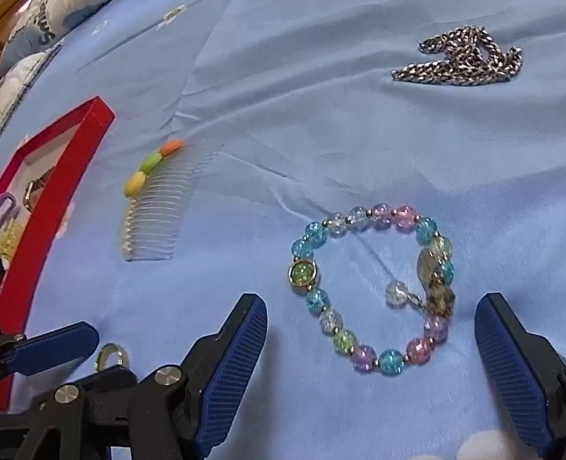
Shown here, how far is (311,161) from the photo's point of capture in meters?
0.178

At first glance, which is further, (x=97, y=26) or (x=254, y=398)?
(x=97, y=26)

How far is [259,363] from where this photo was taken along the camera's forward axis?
0.135 m

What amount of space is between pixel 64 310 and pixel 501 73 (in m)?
0.289

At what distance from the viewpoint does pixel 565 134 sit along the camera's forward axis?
11.8cm

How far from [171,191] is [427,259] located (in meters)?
0.151

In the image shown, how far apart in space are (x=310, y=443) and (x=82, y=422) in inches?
2.86

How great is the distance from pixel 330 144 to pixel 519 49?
0.378 feet

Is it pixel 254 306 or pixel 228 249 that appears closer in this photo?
pixel 254 306

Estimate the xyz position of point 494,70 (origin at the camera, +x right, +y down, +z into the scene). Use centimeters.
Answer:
(10.3, -8.0, 15.4)

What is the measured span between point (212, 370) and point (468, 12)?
0.232m

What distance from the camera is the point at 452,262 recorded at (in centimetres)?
11.9

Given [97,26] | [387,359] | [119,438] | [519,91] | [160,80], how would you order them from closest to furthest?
[119,438], [387,359], [519,91], [160,80], [97,26]

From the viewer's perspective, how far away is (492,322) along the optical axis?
9.0 cm

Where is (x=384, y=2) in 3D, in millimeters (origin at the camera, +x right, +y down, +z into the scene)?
(65, -160, 223)

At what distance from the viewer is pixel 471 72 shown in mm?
161

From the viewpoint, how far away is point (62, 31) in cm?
82.1

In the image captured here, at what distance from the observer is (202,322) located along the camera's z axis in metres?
0.158

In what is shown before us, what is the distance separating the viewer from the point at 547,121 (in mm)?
125

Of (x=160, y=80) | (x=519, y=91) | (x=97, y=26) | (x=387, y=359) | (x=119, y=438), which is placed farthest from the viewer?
(x=97, y=26)

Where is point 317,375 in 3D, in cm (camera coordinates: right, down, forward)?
(1.0, 4.9, 12.2)

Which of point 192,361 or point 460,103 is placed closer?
point 192,361

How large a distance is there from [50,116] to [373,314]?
1.840ft
